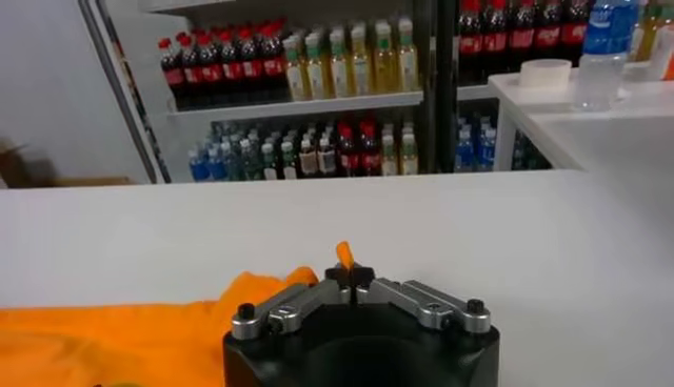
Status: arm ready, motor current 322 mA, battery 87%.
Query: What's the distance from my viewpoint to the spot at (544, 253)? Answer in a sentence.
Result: Looking through the camera, the spot at (544, 253) is about 29.8cm away.
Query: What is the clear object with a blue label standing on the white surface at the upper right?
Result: A plastic bottle
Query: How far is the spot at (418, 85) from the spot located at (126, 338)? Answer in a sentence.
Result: The estimated distance from the spot located at (126, 338) to the spot at (418, 85) is 101.4cm.
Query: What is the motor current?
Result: 322 mA
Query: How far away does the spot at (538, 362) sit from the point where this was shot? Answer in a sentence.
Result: The estimated depth of the spot at (538, 362) from the camera is 21.5cm.
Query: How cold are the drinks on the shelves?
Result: Can't tell from the photo
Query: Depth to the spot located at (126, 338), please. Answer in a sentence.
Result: Looking through the camera, the spot located at (126, 338) is about 26.4cm away.
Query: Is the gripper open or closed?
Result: Closed
